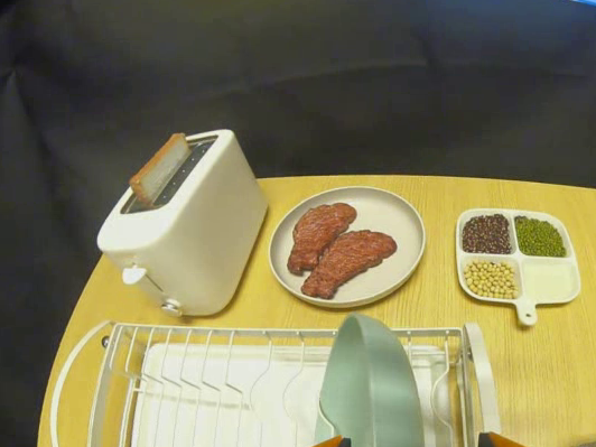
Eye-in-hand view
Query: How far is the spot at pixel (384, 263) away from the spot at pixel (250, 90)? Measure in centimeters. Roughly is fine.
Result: 41
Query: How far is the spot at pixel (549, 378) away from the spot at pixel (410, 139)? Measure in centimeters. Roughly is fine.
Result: 49
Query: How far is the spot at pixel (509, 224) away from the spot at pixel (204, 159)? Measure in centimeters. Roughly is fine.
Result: 40
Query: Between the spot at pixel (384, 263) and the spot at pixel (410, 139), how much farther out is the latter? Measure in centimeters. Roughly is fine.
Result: 18
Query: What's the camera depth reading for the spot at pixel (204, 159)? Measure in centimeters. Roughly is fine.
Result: 44
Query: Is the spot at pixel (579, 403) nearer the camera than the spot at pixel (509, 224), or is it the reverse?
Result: spot at pixel (579, 403)
